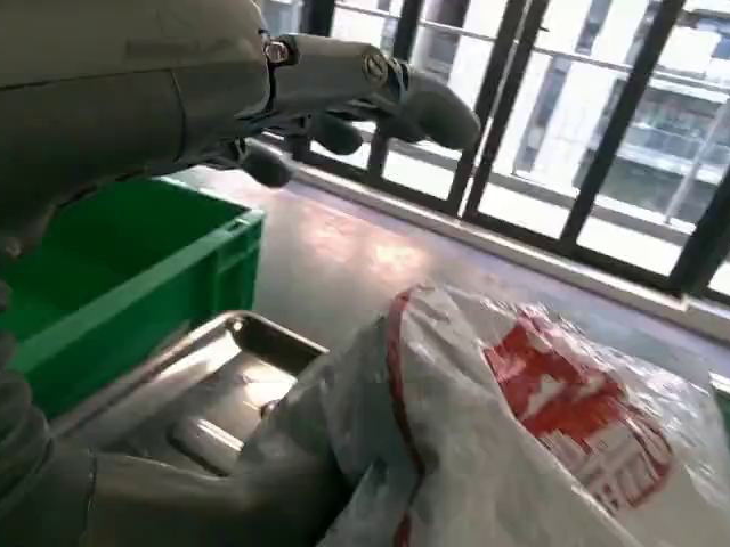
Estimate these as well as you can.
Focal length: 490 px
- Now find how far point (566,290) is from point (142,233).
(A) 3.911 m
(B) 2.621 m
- B
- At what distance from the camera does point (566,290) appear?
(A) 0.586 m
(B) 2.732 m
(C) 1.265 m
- B
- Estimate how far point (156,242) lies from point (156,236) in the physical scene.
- 0.006 m
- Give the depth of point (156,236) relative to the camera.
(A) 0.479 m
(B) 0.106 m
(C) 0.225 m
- A
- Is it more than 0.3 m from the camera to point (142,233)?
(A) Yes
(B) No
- A
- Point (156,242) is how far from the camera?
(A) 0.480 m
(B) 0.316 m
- A
